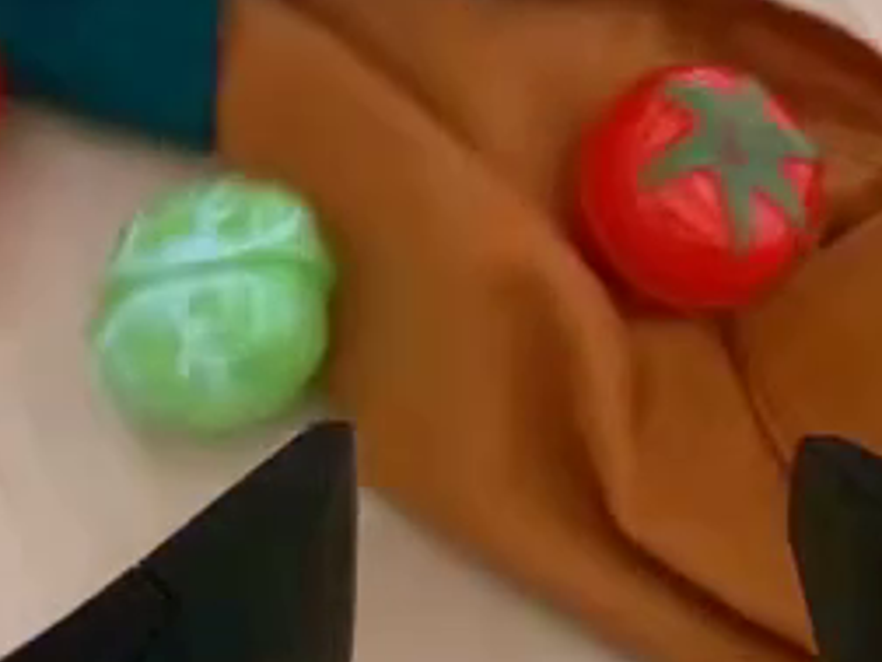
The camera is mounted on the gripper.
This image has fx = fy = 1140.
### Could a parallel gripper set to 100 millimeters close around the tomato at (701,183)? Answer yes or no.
Yes.

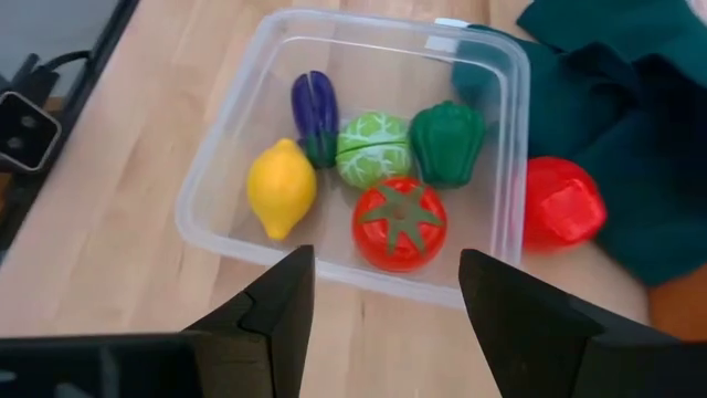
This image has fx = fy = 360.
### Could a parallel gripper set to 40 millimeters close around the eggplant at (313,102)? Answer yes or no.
Yes.

